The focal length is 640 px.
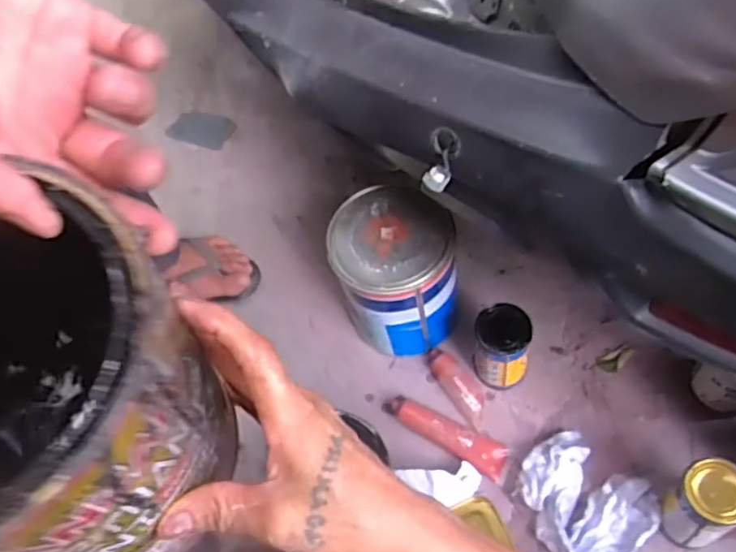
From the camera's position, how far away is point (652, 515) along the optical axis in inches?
29.60

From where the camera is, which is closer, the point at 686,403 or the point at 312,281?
the point at 686,403

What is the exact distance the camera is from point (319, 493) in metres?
0.319

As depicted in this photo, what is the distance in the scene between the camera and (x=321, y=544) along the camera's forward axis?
1.050 feet

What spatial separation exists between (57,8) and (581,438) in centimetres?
74.2

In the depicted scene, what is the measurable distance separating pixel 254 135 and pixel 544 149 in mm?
755

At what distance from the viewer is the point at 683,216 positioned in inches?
16.79

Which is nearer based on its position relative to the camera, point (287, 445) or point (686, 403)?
point (287, 445)

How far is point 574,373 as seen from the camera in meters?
0.884

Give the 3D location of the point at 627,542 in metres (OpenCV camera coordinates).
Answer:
(0.312, 0.320, 0.760)

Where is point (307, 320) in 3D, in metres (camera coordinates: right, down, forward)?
(-0.096, 0.070, 1.023)

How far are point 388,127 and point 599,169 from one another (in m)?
0.202

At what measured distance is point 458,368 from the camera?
889 mm

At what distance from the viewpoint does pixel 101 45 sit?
0.304 metres

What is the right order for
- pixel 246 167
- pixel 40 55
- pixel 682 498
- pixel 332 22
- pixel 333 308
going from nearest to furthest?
pixel 40 55
pixel 332 22
pixel 682 498
pixel 333 308
pixel 246 167

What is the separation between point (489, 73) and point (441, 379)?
1.612 feet

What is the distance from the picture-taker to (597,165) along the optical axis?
45.0 centimetres

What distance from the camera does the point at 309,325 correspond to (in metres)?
1.019

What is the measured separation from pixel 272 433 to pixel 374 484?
0.060 m

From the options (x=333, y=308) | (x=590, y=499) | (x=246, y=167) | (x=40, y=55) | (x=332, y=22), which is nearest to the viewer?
(x=40, y=55)

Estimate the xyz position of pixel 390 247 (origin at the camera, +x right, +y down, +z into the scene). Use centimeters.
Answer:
(2.8, -3.5, 78.5)

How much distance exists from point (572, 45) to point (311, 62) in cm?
24.1

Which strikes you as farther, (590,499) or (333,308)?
(333,308)
